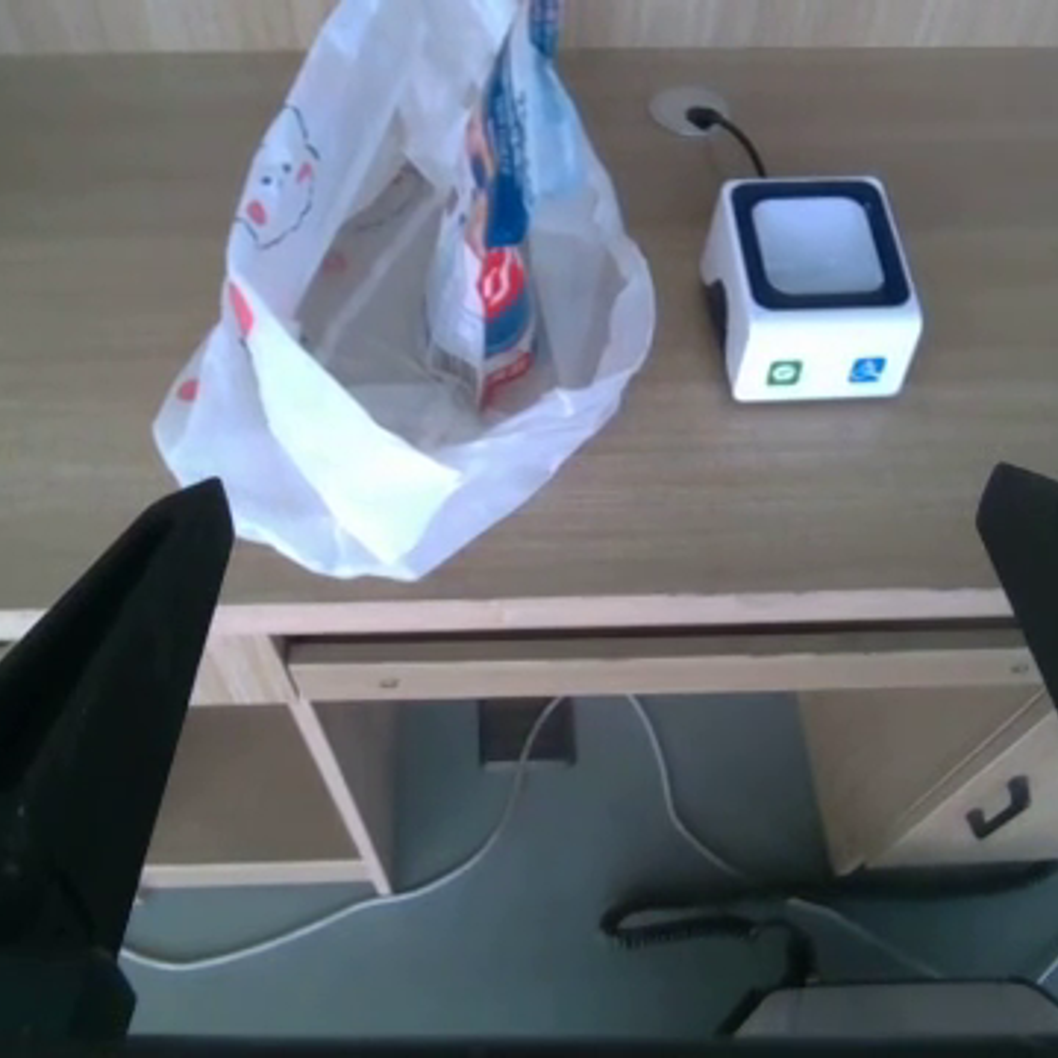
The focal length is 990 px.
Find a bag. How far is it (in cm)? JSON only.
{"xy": [365, 442], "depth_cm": 38.7}
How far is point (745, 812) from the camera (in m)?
1.067
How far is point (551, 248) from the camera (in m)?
0.546
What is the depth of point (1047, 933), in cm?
100.4
